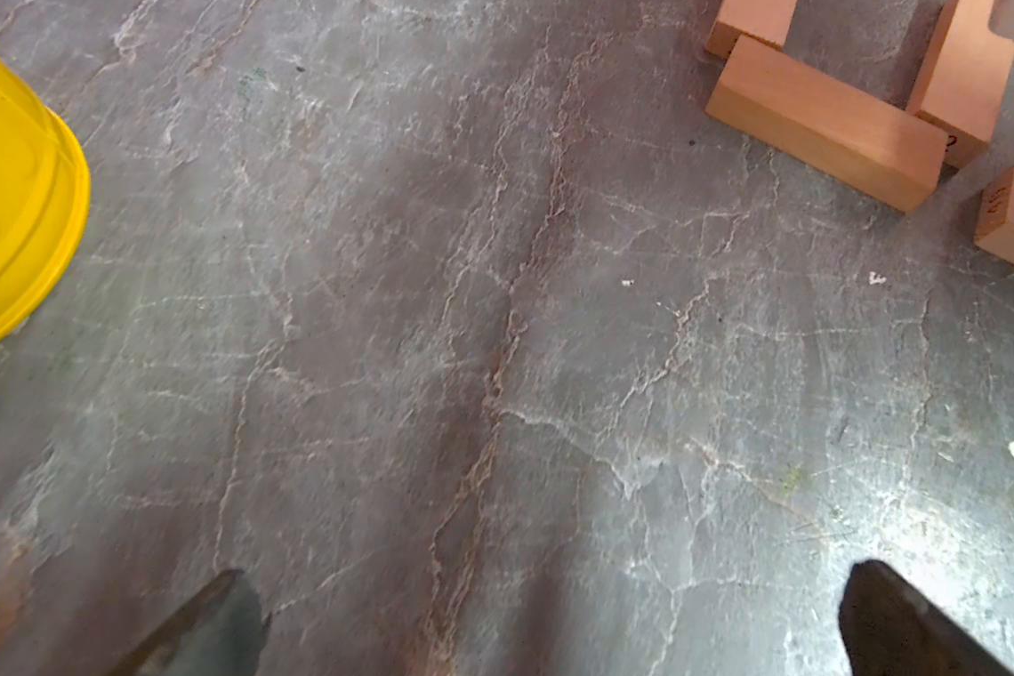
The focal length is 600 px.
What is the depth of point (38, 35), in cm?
19.9
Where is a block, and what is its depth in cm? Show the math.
Position in the image: (776, 98)
Edges: (723, 73), (938, 178)
Apparent size = sqrt((938 - 723)^2 + (178 - 73)^2) = 239 px
True size: about 7.6 cm
Depth = focal length * true size / apparent size = 600 * 7.6 / 239 = 19.1 cm
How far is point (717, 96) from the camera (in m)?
0.205
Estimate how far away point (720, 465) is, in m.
0.164
